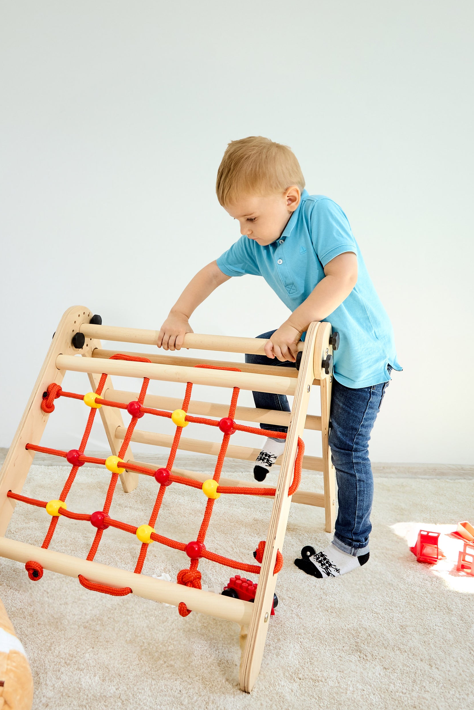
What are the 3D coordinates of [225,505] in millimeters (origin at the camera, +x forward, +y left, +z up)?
(1860, 35, -430)

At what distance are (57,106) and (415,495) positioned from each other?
66.8 inches

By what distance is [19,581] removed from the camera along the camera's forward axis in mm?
1286

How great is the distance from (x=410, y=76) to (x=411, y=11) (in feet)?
0.71

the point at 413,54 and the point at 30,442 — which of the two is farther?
the point at 413,54

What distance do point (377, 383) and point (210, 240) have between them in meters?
0.89

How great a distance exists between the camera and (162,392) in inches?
85.0

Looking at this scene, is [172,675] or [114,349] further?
[114,349]

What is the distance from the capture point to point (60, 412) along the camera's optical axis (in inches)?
84.1

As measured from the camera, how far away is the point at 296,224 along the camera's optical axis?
1345 mm

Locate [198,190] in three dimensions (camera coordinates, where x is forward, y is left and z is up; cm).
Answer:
(210, 13, 55)

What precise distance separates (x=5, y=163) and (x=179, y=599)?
158 cm

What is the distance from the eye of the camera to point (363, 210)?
2158mm

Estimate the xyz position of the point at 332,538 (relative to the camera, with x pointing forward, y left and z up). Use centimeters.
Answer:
(161, -23, -45)

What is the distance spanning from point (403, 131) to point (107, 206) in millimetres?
1025

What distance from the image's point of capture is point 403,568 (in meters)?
1.51

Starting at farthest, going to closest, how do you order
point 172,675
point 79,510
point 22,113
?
point 22,113, point 79,510, point 172,675

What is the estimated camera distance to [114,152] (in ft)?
6.76

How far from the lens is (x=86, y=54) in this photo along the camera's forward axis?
2019mm

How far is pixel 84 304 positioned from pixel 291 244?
984mm

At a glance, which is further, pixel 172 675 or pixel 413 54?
pixel 413 54

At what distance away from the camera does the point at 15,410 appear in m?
2.12

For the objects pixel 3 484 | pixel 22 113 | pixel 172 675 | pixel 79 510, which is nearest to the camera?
pixel 172 675
